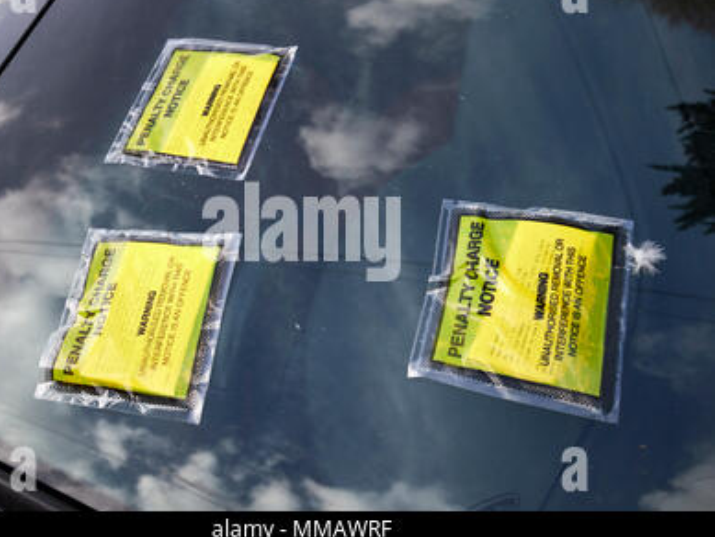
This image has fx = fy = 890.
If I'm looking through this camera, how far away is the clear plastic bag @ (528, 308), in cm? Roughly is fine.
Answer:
69cm
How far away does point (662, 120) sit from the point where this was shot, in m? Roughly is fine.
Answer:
0.76m
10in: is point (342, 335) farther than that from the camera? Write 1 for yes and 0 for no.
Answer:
1
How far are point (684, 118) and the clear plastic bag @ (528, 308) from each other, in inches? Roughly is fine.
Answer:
9in
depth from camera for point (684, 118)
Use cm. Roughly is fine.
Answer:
76cm
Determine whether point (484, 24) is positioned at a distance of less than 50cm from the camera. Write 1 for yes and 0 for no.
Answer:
0
